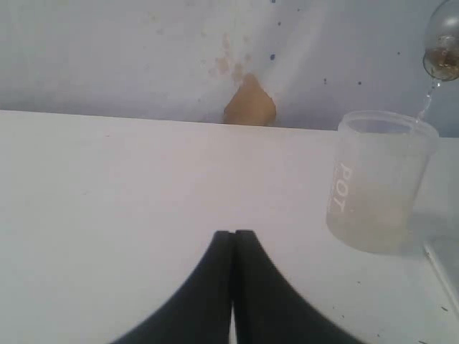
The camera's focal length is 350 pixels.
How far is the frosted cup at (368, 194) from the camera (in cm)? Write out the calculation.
Physical size ≈ 15.3 cm
Edge pixels: (351, 246), (395, 113)
Size in the image = √((395 - 351)² + (246 - 113)²) = 140 px
Depth = focal length × physical size / size in the image = 350 × 15.3 / 140 = 38.2 cm
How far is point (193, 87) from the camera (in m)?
0.672
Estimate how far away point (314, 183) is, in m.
0.508
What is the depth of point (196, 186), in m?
0.483
